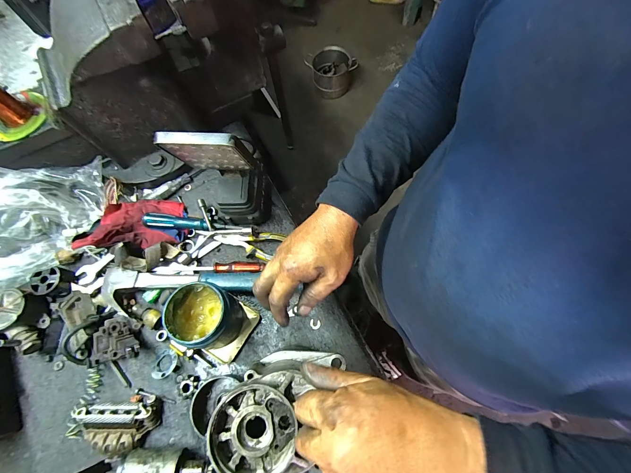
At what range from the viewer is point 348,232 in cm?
32.4

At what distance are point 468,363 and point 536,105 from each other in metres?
0.212

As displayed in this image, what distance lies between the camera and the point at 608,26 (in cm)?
12.7

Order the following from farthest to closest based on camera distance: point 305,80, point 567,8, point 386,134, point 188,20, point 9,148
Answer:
1. point 305,80
2. point 9,148
3. point 188,20
4. point 386,134
5. point 567,8

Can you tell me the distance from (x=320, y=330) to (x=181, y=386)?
0.231 m

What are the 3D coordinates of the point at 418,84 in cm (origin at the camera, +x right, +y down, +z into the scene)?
(12.0, -17.7, 32.9)

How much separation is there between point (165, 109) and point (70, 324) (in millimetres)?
401

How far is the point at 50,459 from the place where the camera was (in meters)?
0.419

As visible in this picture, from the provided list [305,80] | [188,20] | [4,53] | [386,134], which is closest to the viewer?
[386,134]

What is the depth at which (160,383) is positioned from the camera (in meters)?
0.453

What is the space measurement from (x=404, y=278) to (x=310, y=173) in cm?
133.8

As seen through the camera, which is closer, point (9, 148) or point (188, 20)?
point (188, 20)

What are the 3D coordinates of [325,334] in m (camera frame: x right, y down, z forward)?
(0.017, 0.166, 0.477)

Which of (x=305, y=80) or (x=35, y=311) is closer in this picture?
(x=35, y=311)

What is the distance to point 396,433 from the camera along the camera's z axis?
20.1 cm

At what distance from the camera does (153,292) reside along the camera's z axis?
0.493 metres

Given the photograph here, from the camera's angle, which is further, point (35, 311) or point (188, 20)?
point (35, 311)

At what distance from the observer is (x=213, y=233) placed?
1.671 feet

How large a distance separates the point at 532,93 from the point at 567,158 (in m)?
0.040

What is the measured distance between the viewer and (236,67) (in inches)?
20.18

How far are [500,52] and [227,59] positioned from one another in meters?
0.461

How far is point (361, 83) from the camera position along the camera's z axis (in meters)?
1.741

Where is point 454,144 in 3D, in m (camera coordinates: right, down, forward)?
(0.108, -0.072, 0.220)
